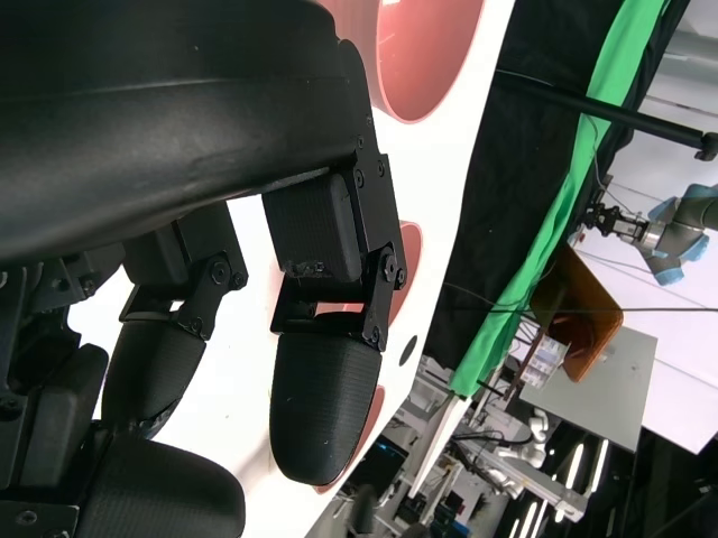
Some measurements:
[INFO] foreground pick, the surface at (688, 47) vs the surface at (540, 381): The surface at (540, 381)
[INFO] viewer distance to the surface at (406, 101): 0.8 ft
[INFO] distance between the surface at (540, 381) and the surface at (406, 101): 3.4 ft
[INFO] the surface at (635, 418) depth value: 4.6 ft
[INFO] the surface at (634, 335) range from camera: 5.5 ft
